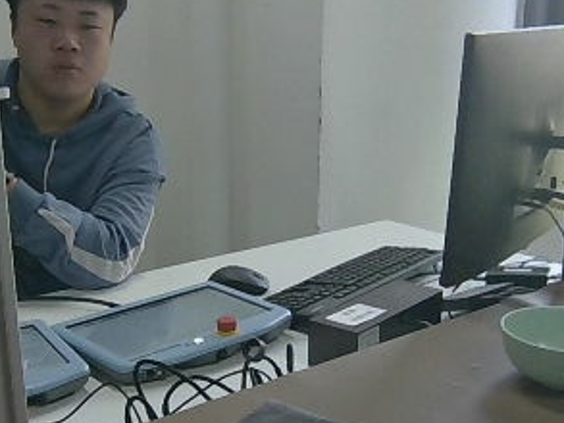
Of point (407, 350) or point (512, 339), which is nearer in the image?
point (512, 339)

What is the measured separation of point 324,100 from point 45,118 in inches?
41.71

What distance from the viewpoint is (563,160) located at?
1350 mm

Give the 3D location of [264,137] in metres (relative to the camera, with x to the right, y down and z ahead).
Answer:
(-0.050, -0.211, 2.596)

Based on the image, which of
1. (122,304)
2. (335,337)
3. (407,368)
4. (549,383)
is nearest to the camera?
(549,383)

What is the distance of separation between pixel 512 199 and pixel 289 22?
1389 mm

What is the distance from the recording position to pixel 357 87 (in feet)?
8.47

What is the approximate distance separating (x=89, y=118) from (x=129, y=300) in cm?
37.4

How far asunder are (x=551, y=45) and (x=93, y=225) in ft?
2.53

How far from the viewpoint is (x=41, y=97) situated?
5.081ft

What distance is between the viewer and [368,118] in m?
2.64

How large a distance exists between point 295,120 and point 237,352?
1380 millimetres

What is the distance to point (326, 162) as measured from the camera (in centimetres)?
253.8

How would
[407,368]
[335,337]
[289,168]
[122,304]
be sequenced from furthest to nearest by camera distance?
1. [289,168]
2. [122,304]
3. [335,337]
4. [407,368]

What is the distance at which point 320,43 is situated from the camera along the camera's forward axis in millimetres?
2443

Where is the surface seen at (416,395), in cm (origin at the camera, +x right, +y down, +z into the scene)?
(13.6, 18.5, 89.2)

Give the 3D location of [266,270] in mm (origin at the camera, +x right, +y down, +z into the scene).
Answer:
(-28, 106, 1610)

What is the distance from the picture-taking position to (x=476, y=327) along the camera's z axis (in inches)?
42.58

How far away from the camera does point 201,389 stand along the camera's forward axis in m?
1.08

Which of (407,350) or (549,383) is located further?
(407,350)

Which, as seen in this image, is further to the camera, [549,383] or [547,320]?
[547,320]

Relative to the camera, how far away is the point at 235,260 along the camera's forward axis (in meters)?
1.67

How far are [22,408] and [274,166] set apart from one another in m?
1.92
